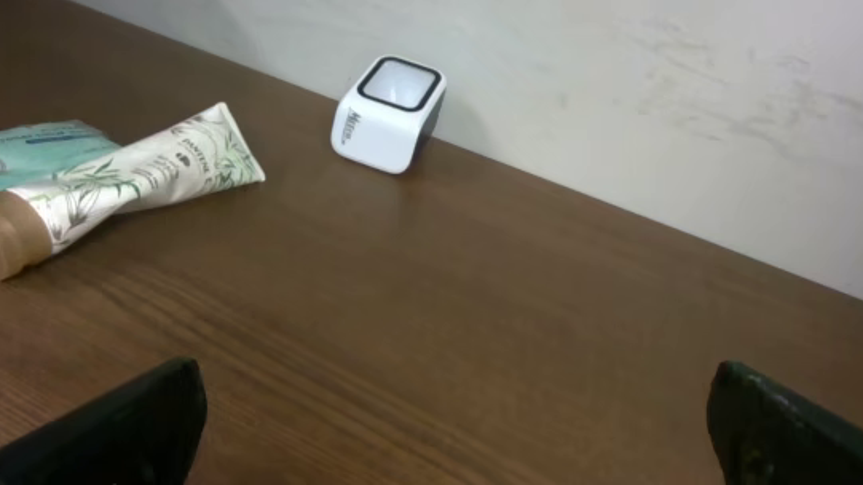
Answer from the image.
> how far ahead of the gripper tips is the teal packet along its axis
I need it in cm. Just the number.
25.1
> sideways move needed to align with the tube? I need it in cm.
25.3 left
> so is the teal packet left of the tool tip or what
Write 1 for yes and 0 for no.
1
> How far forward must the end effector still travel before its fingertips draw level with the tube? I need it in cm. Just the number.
18.6
